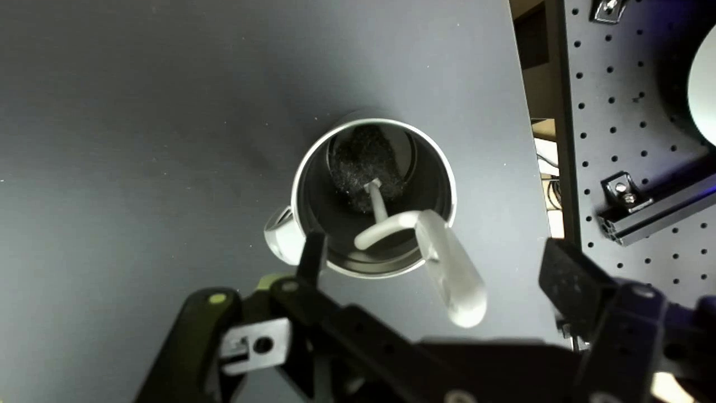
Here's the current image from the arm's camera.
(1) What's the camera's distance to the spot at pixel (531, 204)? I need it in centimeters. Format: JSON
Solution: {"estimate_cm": 44.2}
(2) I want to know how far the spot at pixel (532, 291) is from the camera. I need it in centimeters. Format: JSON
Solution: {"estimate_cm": 46.4}
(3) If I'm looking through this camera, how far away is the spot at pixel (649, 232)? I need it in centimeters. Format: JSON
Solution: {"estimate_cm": 41.8}
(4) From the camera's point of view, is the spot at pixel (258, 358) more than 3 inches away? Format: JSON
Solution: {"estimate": true}
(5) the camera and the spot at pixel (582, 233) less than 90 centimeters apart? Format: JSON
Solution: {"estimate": true}
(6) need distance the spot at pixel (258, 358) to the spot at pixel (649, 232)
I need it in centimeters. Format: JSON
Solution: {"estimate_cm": 44.3}
